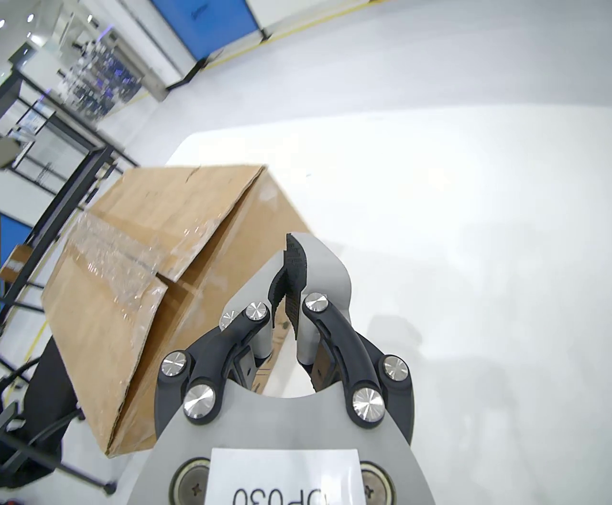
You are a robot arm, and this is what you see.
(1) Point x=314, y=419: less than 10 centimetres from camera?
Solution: yes
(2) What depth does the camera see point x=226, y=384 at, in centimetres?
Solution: 6.4 centimetres or so.
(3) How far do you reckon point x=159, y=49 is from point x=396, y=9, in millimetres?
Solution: I'd say 3008 millimetres.
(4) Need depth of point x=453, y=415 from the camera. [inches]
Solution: Looks like 7.3 inches.
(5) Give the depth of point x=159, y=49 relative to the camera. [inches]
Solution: It's roughly 114.0 inches from the lens.
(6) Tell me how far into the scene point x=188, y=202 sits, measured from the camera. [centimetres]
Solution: Its depth is about 22.0 centimetres.
